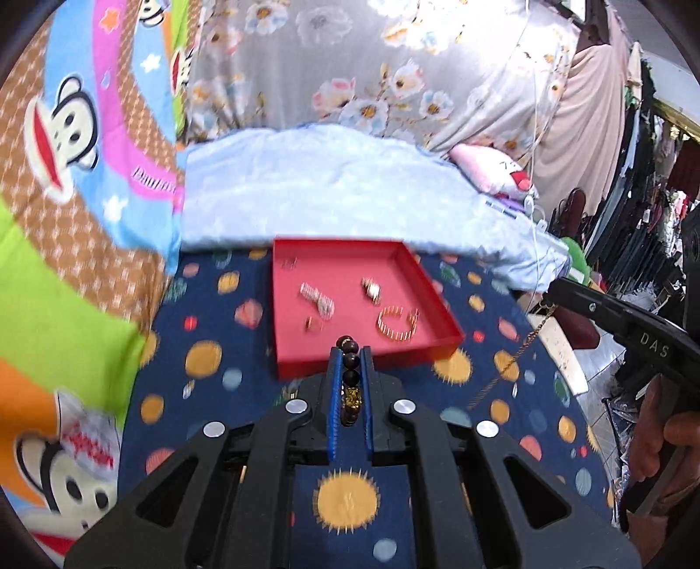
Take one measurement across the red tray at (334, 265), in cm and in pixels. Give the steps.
True size ≈ 25.2 cm
Edge pixels: (273, 310), (437, 293)
Size in pixels = √((437 - 273)² + (310 - 293)²) = 165 px
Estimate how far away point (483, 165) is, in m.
1.012
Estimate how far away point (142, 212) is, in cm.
36.6
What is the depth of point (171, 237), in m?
0.378
